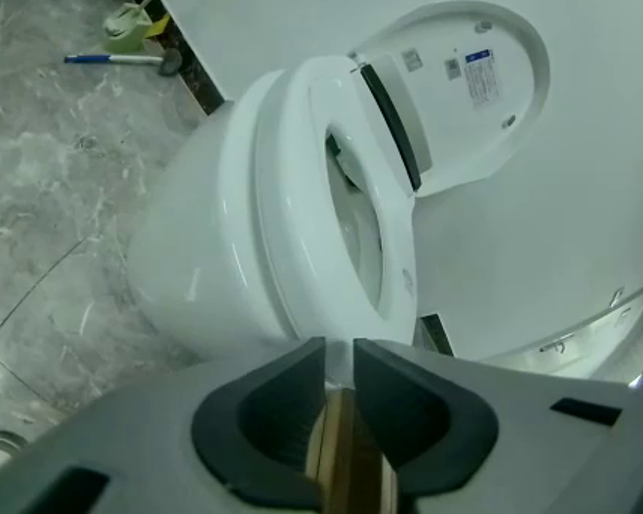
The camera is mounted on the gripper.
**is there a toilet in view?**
Yes, a white one.

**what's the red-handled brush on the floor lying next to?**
The long-handled tool on the floor has a blue and white handle, not red, and it's lying near a pale green object.

**What's the as-the-crow-flies distance from the raised lid at (x=469, y=101) to the spot at (x=359, y=154)?**
358 millimetres

**Which is closer: the spot at (x=528, y=260), the spot at (x=179, y=60)?**
the spot at (x=179, y=60)

**Taking the spot at (x=394, y=233) as the closer one, how much farther is the spot at (x=254, y=75)?**
142 millimetres

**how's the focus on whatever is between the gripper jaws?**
It's a bit soft and blurry down there.

**At what distance from the camera does the raised lid at (x=469, y=101) appear?**
408 millimetres

